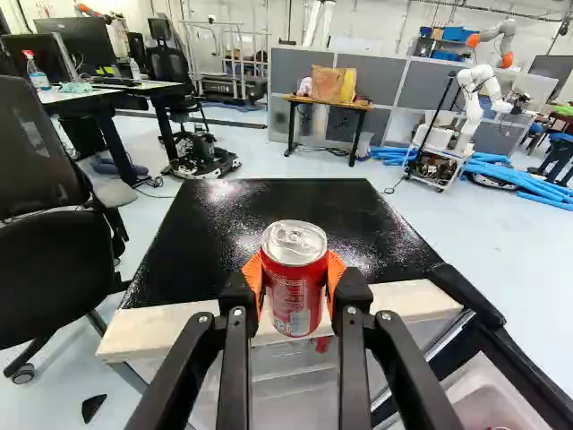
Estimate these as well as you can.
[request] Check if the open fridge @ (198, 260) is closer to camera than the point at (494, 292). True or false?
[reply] true
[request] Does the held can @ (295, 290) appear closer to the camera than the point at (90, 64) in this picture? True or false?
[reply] true
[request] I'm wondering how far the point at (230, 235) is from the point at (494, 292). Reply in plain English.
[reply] Straight line: 1.75 m.
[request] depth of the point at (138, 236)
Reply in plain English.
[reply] The depth is 1.46 m.
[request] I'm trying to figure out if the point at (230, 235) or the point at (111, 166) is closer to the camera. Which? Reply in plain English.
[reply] It looks like the point at (230, 235) is nearer.
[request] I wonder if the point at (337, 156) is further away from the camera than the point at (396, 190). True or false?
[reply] true
